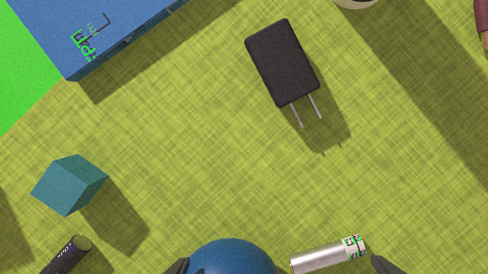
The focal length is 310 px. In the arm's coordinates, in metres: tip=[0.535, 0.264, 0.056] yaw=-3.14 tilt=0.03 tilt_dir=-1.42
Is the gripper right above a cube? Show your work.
Cube: at (69, 184)
Where the gripper would land: (276, 220)
Gap right in the picture ≈ -0.125 m
Gap up in the picture ≈ 0.032 m
Picture right, in the arm's axes = (cos(yaw), sin(yaw)) = (cos(-3.14), sin(-3.14)) = (-1.000, -0.002)
Picture up, in the arm's axes = (-sin(yaw), cos(yaw)) = (0.002, -1.000)
Move = gap right · picture right + gap up · picture up = -0.125 · (-1.000, -0.002) + 0.032 · (0.002, -1.000) = (0.125, -0.032) m
New position = tip + move = (0.535, 0.264) + (0.125, -0.032) = (0.660, 0.232) m
Length of the move = √(0.125² + (-0.032)²) = 0.129 m
Lined up (within 0.02 m)? 0.129 ≥ 0.02, so no
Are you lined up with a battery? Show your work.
Battery: at (327, 255)
Where the gripper would land: (276, 220)
Gap right in the picture ≈ 0.033 m
Gap up in the picture ≈ -0.019 m
Picture right, in the arm's axes = (cos(yaw), sin(yaw)) = (cos(-3.14), sin(-3.14)) = (-1.000, -0.002)
Picture up, in the arm's axes = (-sin(yaw), cos(yaw)) = (0.002, -1.000)
Move = gap right · picture right + gap up · picture up = 0.033 · (-1.000, -0.002) + (-0.019) · (0.002, -1.000) = (-0.033, 0.019) m
New position = tip + move = (0.535, 0.264) + (-0.033, 0.019) = (0.502, 0.283) m
Length of the move = √((-0.033)² + 0.019²) = 0.038 m
Lined up (within 0.02 m)? 0.038 ≥ 0.02, so no
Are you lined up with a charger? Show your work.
Charger: at (283, 65)
Where the gripper would land: (276, 220)
Gap right in the picture ≈ 0.003 m
Gap up in the picture ≈ 0.103 m
Picture right, in the arm's axes = (cos(yaw), sin(yaw)) = (cos(-3.14), sin(-3.14)) = (-1.000, -0.002)
Picture up, in the arm's axes = (-sin(yaw), cos(yaw)) = (0.002, -1.000)
Move = gap right · picture right + gap up · picture up = 0.003 · (-1.000, -0.002) + 0.103 · (0.002, -1.000) = (-0.003, -0.103) m
New position = tip + move = (0.535, 0.264) + (-0.003, -0.103) = (0.532, 0.161) m
Length of the move = √((-0.003)² + (-0.103)²) = 0.103 m
Lined up (within 0.02 m)? 0.103 ≥ 0.02, so no
